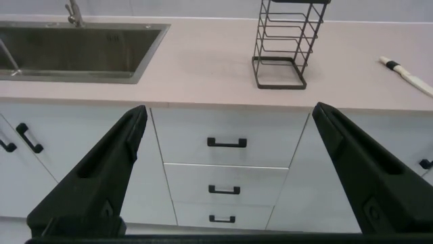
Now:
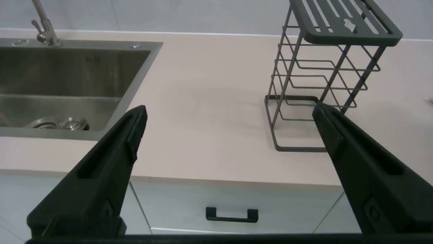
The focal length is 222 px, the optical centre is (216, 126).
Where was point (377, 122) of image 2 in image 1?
[337, 74]
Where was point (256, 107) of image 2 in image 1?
[244, 65]
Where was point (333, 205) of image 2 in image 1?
[303, 128]
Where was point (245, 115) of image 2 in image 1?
[236, 69]
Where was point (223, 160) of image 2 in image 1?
[220, 93]
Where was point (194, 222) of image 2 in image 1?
[198, 154]
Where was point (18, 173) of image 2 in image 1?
[73, 101]
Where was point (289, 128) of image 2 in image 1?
[268, 77]
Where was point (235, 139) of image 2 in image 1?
[228, 82]
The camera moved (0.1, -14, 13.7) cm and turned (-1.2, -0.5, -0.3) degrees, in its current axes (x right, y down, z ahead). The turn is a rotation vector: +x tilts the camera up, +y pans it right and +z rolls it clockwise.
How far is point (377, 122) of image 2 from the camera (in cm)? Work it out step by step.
Match in image 1: (337, 74)
Lens distortion: small
Without the rotation = (337, 74) rotated by (1.2, 0.5, 0.3) degrees = (340, 69)
Disparity in y = 69 - 122 = -53 px
Pixels from centre = 69 - 126 = -57 px
Depth = (focal length * move down - pixels from centre * move ahead) / disparity = (222 * (-14) - (-57) * 13.7) / (-53) = (-3108 - (-780.9)) / (-53) = -2327.1 / (-53) = 43.9 cm
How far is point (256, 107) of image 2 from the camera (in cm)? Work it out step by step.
Match in image 1: (244, 65)
Lens distortion: small
Without the rotation = (244, 65) rotated by (1.2, 0.5, 0.3) degrees = (246, 60)
Disparity in y = 60 - 107 = -47 px
Pixels from centre = 60 - 126 = -66 px
Depth = (focal length * move down - pixels from centre * move ahead) / disparity = (222 * (-14) - (-66) * 13.7) / (-47) = (-3108 - (-904.2)) / (-47) = -2203.8 / (-47) = 46.9 cm
